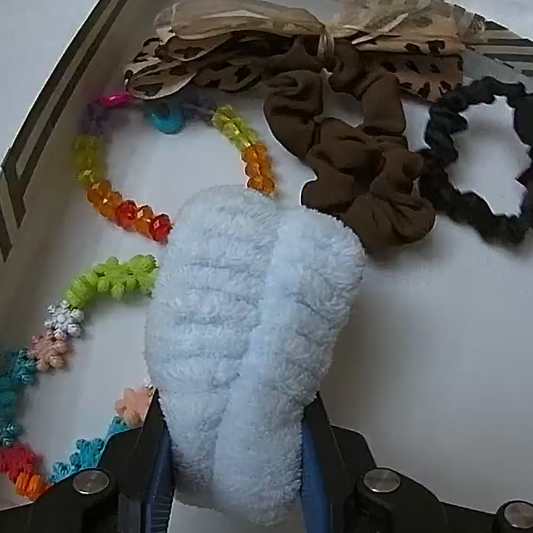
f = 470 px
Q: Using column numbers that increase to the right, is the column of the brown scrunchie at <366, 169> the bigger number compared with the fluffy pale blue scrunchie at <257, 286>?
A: yes
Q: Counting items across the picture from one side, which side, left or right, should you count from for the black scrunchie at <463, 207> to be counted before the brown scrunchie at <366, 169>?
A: right
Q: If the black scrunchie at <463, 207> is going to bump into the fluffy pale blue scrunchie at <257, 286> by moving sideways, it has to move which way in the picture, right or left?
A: left
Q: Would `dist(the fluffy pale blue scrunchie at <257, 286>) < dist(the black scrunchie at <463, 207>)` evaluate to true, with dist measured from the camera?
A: yes
